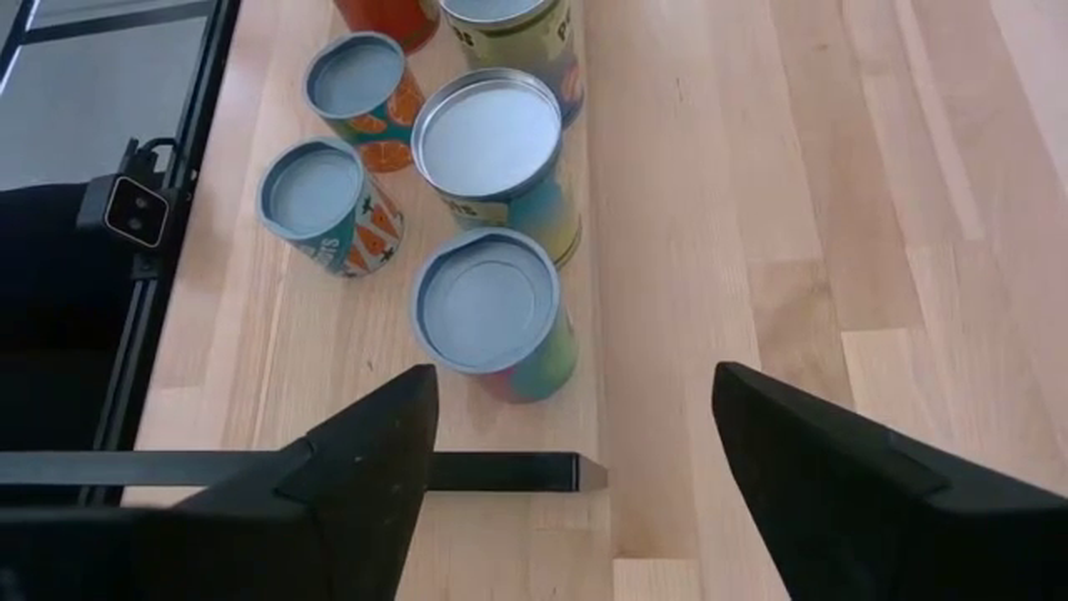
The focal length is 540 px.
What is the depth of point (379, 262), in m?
0.332
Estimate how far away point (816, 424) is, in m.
0.075
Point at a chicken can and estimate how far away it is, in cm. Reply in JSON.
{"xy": [488, 136], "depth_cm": 24.1}
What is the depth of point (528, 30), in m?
0.267
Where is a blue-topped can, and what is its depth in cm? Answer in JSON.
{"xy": [491, 323], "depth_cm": 22.8}
